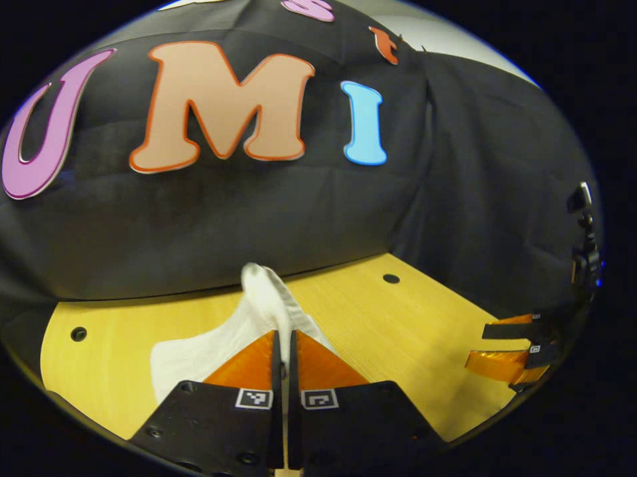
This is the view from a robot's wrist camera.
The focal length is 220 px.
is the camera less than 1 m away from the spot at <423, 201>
Yes
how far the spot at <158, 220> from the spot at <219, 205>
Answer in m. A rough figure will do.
0.11 m
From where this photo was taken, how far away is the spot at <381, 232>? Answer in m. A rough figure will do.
0.63 m
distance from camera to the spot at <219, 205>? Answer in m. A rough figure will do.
0.33 m
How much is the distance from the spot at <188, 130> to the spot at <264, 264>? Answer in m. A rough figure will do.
0.33 m
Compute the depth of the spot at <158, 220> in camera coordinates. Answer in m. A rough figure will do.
0.27 m
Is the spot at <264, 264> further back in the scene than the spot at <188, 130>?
Yes
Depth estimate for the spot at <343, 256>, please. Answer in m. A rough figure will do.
0.57 m
